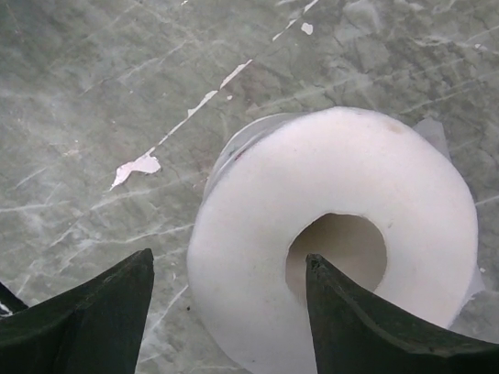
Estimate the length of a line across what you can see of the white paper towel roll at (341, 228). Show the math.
Physical span: about 10.5 cm
Edges: (197, 304), (455, 170)
Span in pixels = sqrt((455 - 197)^2 + (304 - 170)^2) = 291 px
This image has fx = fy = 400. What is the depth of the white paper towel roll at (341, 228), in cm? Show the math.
Distance = focal length * physical span / span in pixels = 400 * 10.5 / 291 = 14.4 cm
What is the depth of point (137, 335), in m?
0.129
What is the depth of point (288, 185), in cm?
13.9
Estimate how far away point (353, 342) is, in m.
0.081
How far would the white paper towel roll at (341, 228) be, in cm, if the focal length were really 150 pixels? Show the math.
Distance = focal length * physical span / span in pixels = 150 * 10.5 / 291 = 5.4 cm
